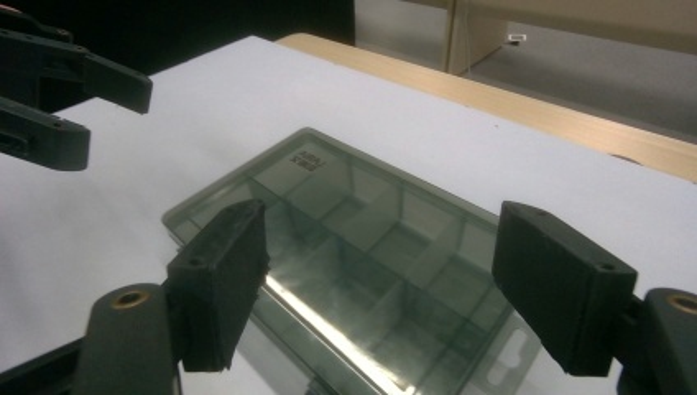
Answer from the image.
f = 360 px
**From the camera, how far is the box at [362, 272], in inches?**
7.6

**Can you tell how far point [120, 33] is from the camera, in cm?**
80.0

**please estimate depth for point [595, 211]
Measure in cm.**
26.7

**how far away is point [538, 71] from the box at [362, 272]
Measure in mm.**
2077

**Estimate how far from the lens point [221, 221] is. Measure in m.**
0.086

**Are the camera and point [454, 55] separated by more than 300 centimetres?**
no

